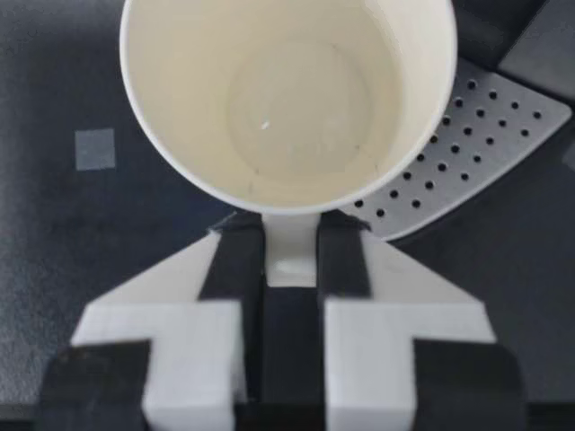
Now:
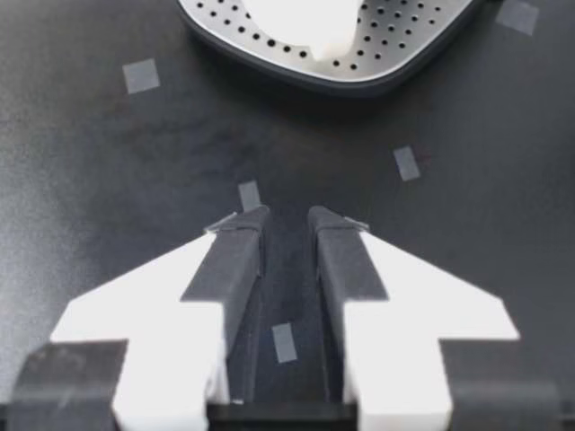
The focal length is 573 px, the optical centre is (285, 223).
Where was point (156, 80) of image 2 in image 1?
[112, 159]
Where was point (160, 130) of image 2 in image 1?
[106, 227]
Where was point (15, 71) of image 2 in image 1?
out of view
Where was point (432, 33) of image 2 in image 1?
[463, 193]
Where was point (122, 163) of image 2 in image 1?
[55, 260]
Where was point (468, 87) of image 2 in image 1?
[500, 247]
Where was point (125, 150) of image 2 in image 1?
[61, 244]
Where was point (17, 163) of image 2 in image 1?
out of view
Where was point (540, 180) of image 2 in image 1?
[560, 393]
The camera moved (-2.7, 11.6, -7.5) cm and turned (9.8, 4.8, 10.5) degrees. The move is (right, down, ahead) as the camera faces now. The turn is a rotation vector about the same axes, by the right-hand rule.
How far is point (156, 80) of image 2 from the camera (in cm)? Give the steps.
In image 1: (112, 159)
Lens distortion: small
With the camera's turn undone = (112, 159) rotated by (-9.8, -4.8, -10.5) degrees = (58, 294)
Shift in y = 294 - 80 = 214 px
Pixels from centre = 294 - 223 = 71 px
Depth = (focal length · move down - pixels from centre · move ahead) / shift = (573 · 11.6 - 71 · (-7.5)) / 214 = (6646.8 - (-532.5)) / 214 = 7179.3 / 214 = 33.5 cm
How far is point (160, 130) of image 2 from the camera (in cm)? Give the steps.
In image 1: (106, 227)
Lens distortion: small
With the camera's turn undone = (106, 227) rotated by (-9.8, -4.8, -10.5) degrees = (61, 366)
Shift in y = 366 - 130 = 236 px
Pixels from centre = 366 - 223 = 143 px
Depth = (focal length · move down - pixels from centre · move ahead) / shift = (573 · 11.6 - 143 · (-7.5)) / 236 = (6646.8 - (-1072.5)) / 236 = 7719.3 / 236 = 32.7 cm
